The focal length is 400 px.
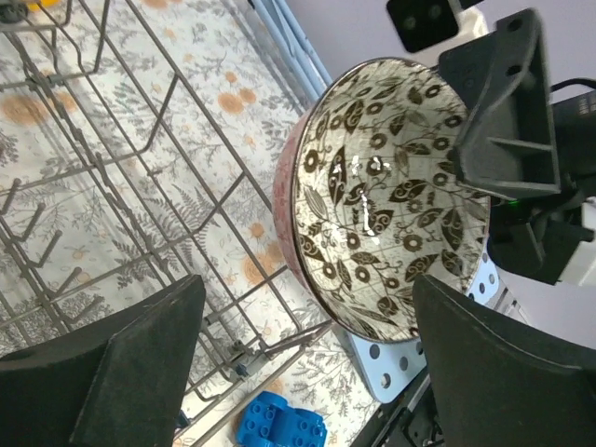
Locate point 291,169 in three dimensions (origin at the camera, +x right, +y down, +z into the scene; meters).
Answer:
(-0.002, -0.020, 0.152)

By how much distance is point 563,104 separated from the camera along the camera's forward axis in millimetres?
272

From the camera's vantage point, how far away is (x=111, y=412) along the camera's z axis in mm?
82

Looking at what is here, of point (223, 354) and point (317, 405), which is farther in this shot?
point (317, 405)

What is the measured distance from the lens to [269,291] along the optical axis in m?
0.506

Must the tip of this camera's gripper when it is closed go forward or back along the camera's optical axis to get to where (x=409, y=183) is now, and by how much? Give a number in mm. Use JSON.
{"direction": "forward", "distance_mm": 63}

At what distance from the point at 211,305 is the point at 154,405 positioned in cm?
36.2

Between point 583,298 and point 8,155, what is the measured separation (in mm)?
884

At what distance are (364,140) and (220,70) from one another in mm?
498

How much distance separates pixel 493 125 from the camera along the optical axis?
18.6cm

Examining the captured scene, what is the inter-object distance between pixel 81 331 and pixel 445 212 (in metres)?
0.174

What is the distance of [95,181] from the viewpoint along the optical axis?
44.3 centimetres

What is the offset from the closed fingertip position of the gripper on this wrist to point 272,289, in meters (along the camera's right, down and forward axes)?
(-0.034, 0.057, 0.325)

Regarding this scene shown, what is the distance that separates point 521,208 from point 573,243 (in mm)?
50

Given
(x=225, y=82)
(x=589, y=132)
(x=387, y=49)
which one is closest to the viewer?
(x=589, y=132)

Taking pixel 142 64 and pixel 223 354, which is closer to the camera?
pixel 223 354

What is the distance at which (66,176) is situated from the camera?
40.6 centimetres

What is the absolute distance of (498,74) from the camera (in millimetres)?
200

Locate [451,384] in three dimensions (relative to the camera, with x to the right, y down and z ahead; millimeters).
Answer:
(43, 45, 109)

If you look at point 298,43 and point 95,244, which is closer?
point 95,244

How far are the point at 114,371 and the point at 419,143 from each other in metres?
0.173

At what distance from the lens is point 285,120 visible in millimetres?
659

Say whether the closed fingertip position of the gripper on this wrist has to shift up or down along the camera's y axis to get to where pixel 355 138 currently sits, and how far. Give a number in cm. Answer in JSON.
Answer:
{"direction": "up", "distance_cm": 6.3}

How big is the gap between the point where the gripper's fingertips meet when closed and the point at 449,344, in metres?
0.056

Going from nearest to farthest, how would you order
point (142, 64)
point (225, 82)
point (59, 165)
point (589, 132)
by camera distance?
point (589, 132) < point (59, 165) < point (142, 64) < point (225, 82)

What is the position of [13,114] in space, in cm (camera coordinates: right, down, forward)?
(-30.4, -11.7, 44.0)

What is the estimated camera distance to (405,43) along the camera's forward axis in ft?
0.922
